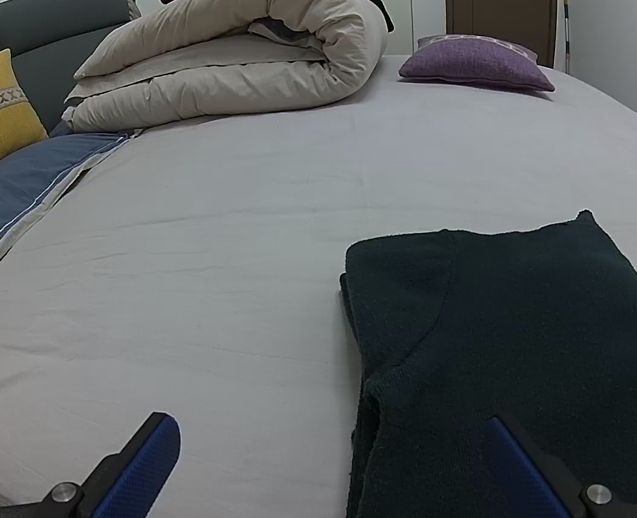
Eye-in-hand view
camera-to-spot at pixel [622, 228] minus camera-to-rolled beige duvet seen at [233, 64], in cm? -42.0cm
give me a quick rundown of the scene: The camera looks across a bed with a pale sheet, with a folded dark fabric item close by on the right. A bulky beige duvet is bundled toward the back, with yellow and blue pillows at the left and a purple cushion near the far edge. Two gripper fingers with blue pads show at the bottom.
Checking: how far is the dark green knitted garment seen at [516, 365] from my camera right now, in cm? 19.2cm
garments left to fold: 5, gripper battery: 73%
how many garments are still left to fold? There are 5 garments left to fold.
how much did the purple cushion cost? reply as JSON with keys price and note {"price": null, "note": "can't tell the price from a photo"}
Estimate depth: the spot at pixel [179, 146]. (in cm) 69.6cm
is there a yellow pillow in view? Yes, at the left edge.
